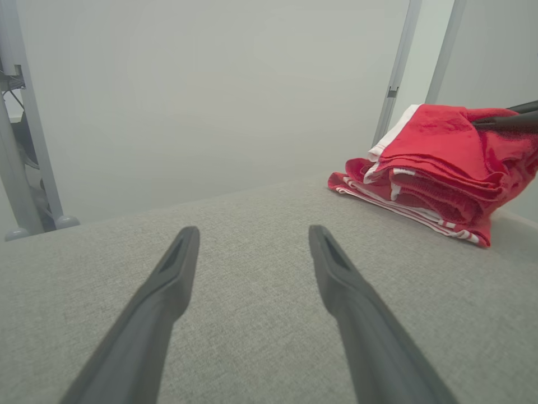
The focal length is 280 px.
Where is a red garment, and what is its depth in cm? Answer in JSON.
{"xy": [444, 171], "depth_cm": 28.5}
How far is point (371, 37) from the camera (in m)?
0.79
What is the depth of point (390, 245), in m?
0.27
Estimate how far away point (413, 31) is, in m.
0.87
